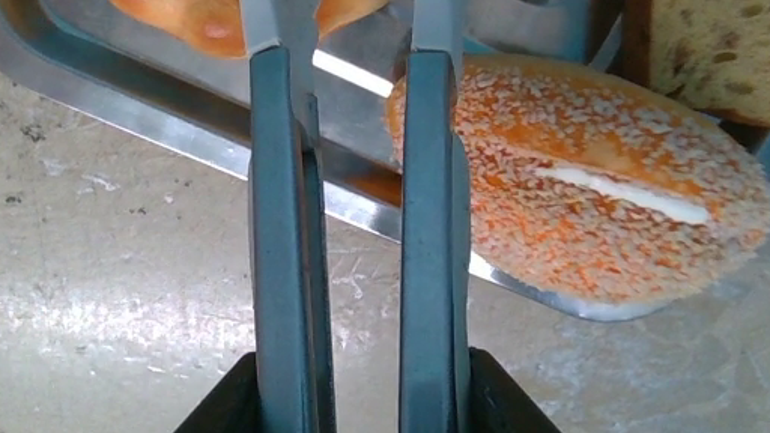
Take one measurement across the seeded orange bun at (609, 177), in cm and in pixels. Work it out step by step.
Real size ≈ 5.7 cm
Edges: (583, 299), (630, 82)
Size in the image = √((630 - 583)² + (299 - 82)²) = 222 px
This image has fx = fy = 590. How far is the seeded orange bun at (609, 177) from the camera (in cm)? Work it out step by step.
Depth = focal length × real size / size in the image = 590 × 5.7 / 222 = 15.1 cm
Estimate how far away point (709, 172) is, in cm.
14.0
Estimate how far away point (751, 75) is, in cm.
16.1
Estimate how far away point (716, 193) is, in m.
0.14
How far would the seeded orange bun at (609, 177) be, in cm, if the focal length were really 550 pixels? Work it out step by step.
Depth = focal length × real size / size in the image = 550 × 5.7 / 222 = 14.1 cm
